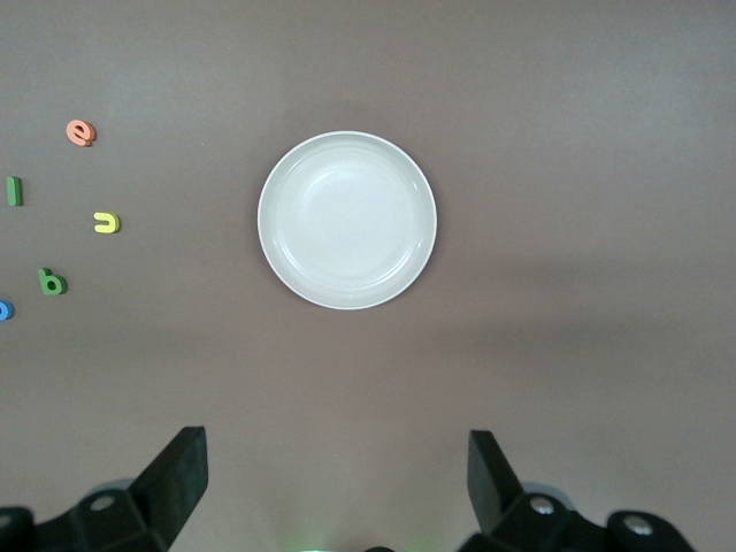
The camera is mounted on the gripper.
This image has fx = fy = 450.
What's the remaining forward stroke to the plate at pixel (346,206)? Use a full sentence. -> Only counting the approach direction, the plate at pixel (346,206) is forward of the fingertip plane by 35.6 cm.
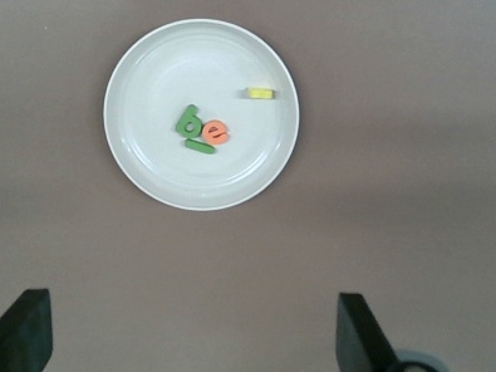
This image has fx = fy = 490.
What's the remaining forward stroke to the plate at pixel (204,64)? Use a full sentence. -> Only counting the approach direction, the plate at pixel (204,64) is forward of the fingertip plane by 34.7 cm.
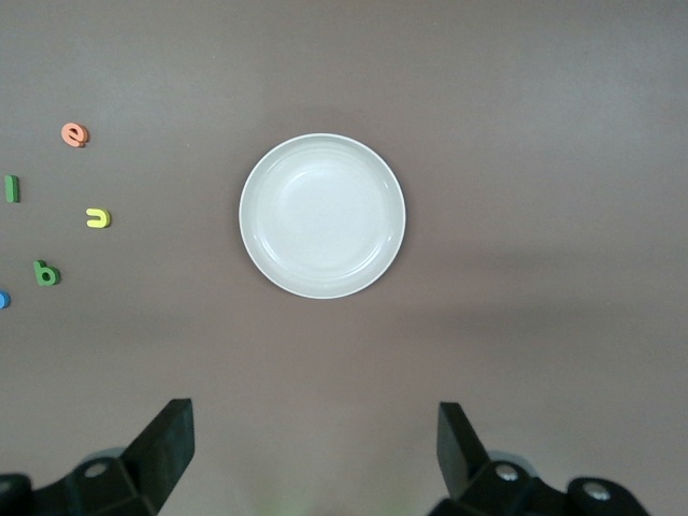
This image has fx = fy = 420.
What's the remaining forward stroke to the plate at pixel (324,212)? Use a full sentence. -> Only counting the approach direction, the plate at pixel (324,212) is forward of the fingertip plane by 36.0 cm.
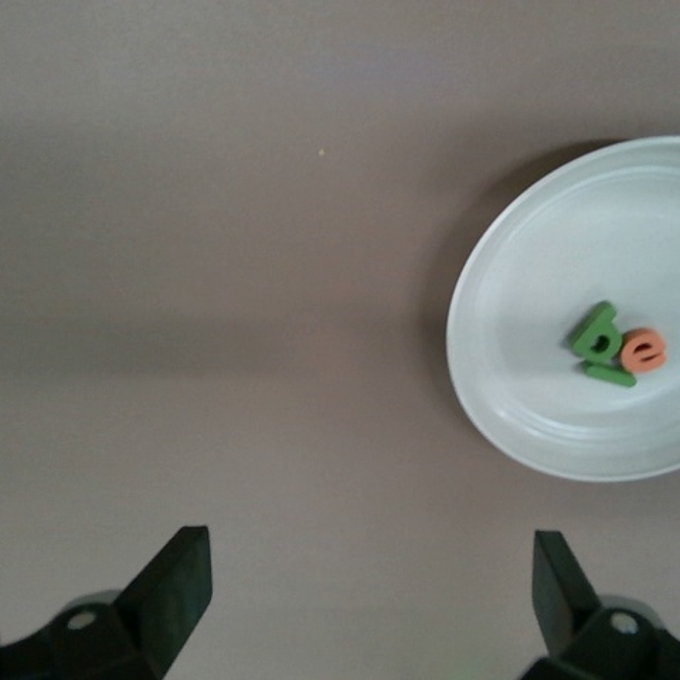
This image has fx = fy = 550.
What's the remaining forward stroke to the plate at pixel (633,225)? Use a full sentence. -> Only counting the approach direction, the plate at pixel (633,225) is forward of the fingertip plane by 12.5 cm.
